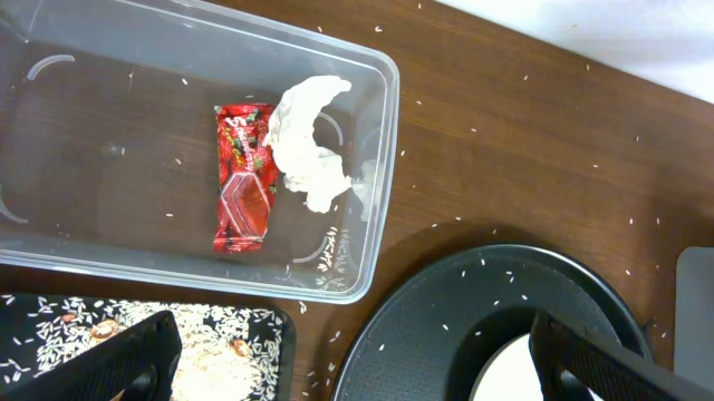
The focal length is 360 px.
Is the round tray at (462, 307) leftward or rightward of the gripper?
right
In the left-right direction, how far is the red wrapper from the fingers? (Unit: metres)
left: 0.099 metres
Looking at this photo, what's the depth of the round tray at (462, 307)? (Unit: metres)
around 0.361 metres
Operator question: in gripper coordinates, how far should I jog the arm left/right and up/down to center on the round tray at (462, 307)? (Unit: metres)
right: 0.104 metres; down: 0.183 metres
